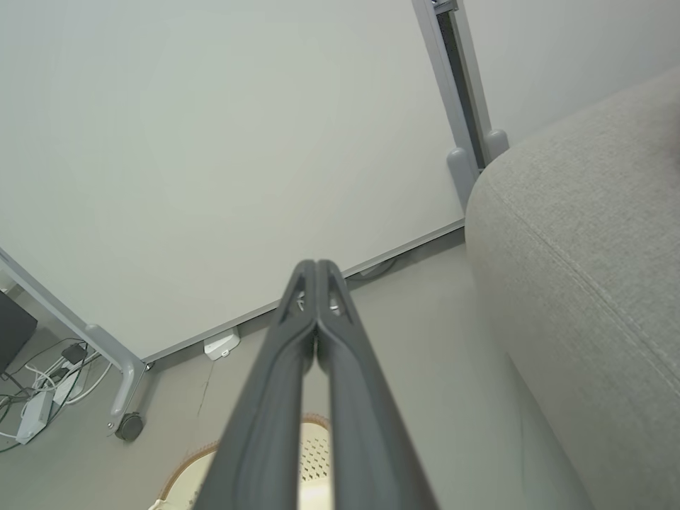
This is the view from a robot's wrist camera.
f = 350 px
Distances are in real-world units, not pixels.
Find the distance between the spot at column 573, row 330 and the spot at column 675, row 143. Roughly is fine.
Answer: 169 mm
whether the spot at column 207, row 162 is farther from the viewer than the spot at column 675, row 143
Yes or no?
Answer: Yes
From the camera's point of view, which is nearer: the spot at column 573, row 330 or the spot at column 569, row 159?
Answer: The spot at column 573, row 330
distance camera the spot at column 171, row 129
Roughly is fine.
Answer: 613 mm
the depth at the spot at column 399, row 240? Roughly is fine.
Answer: 798 mm
